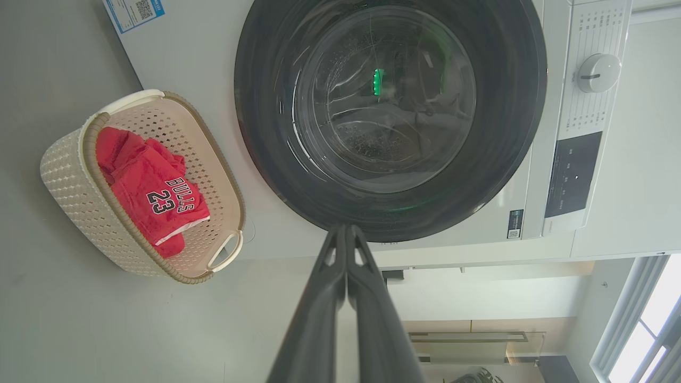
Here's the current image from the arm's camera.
Q: From the viewpoint of this shot, is the spot at (362, 219) under 27 cm away? Format: JSON
A: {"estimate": false}
Q: Camera distance of the spot at (362, 220) (cm)? Format: JSON
A: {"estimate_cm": 44.4}
Q: How far is the spot at (362, 220) from the spot at (362, 219) (cm)? Format: JSON
A: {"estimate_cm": 0.2}
